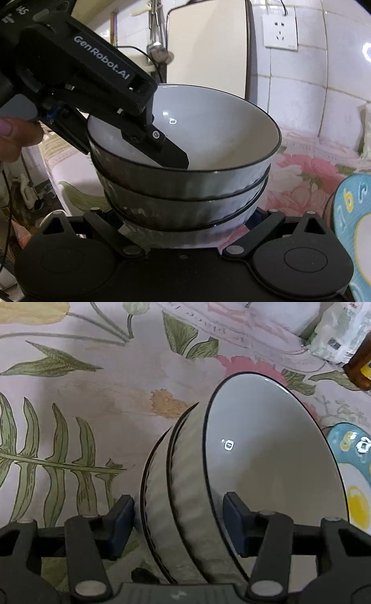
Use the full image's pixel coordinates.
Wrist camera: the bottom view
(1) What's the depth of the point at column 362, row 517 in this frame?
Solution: ~30.3 centimeters
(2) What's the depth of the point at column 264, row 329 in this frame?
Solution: ~44.3 centimeters
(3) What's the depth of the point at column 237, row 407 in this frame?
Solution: ~16.6 centimeters
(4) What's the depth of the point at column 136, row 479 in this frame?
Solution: ~22.8 centimeters
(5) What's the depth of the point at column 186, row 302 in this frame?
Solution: ~37.1 centimeters
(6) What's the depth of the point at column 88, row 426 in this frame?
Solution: ~22.8 centimeters
